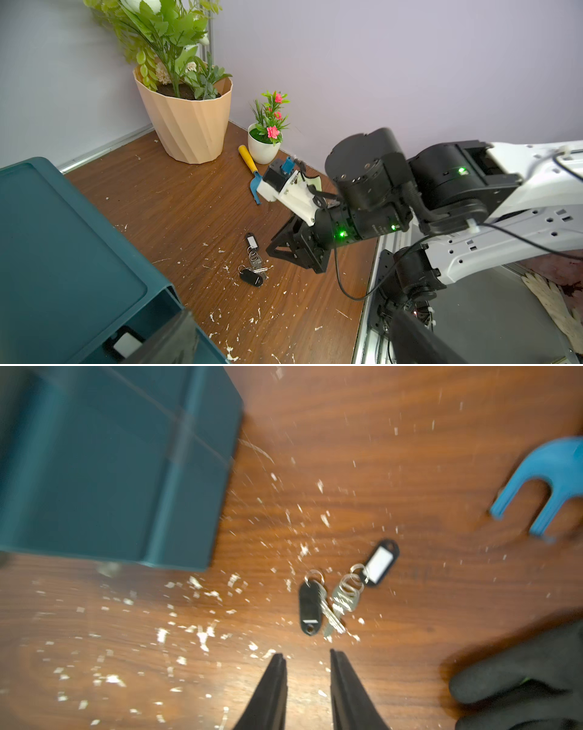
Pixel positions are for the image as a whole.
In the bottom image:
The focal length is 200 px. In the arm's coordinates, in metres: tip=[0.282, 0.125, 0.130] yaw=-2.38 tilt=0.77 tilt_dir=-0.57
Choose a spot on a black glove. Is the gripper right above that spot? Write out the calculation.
Black glove: pixel (520, 678)
Going straight down, the gripper lands at: (328, 637)
Offset right in the image: about 0.143 m
Offset up in the image: about -0.021 m
Image right, in the arm's axes = (cos(yaw), sin(yaw)) = (cos(-2.38), sin(-2.38)) = (-0.724, -0.690)
Image up, in the arm's axes = (-sin(yaw), cos(yaw)) = (0.690, -0.724)
Move = offset right * image right + offset up * image up = 0.143 * (-0.724, -0.690) + (-0.021) * (0.690, -0.724) = (-0.118, -0.083) m
Target = tip + move = (0.282, 0.125) + (-0.118, -0.083) = (0.164, 0.042) m
Length of the move = sqrt((-0.118)^2 + (-0.083)^2) = 0.144 m
Lined up (within 0.02 m)? 0.144 >= 0.02, so no
